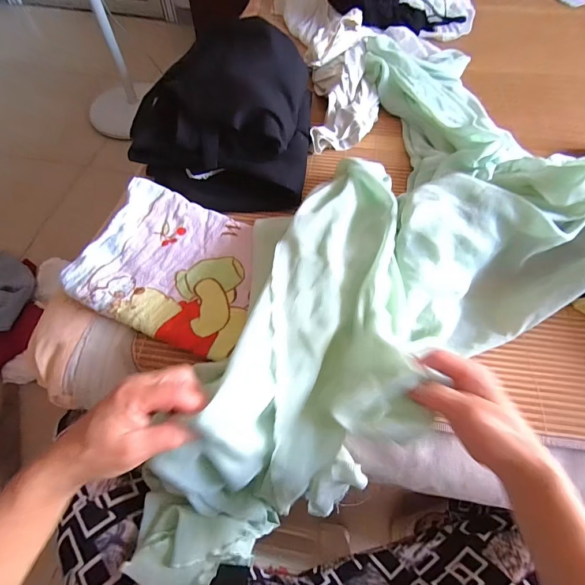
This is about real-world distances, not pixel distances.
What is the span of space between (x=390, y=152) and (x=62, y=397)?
0.61 m

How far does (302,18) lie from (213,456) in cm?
97.1

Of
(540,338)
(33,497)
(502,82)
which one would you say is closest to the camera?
(33,497)

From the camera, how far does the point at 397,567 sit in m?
0.41

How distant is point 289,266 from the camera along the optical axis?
38.4cm

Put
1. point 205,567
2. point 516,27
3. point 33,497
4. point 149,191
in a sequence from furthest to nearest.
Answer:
1. point 516,27
2. point 149,191
3. point 205,567
4. point 33,497

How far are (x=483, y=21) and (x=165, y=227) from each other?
0.99 metres

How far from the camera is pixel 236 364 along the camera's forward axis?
29.0cm

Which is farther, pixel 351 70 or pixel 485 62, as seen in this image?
pixel 485 62

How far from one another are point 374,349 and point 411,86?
549 millimetres

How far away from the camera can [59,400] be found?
41.4cm

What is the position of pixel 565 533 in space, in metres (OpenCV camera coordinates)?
(0.192, 0.170, 0.241)

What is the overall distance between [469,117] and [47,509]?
0.78 metres

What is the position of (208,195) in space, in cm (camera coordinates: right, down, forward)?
(-14.1, -16.3, 57.4)

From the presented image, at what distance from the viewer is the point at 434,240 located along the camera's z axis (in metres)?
0.40

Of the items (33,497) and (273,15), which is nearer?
(33,497)

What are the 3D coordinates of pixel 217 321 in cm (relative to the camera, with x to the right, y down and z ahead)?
(-9.2, 3.6, 42.0)

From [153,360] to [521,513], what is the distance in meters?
0.38

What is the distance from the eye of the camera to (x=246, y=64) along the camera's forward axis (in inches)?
21.55

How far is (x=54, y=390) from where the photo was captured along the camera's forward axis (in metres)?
0.41

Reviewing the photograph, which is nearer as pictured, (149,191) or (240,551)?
(240,551)

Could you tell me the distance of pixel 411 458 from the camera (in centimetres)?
37.9

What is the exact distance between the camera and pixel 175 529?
373 mm
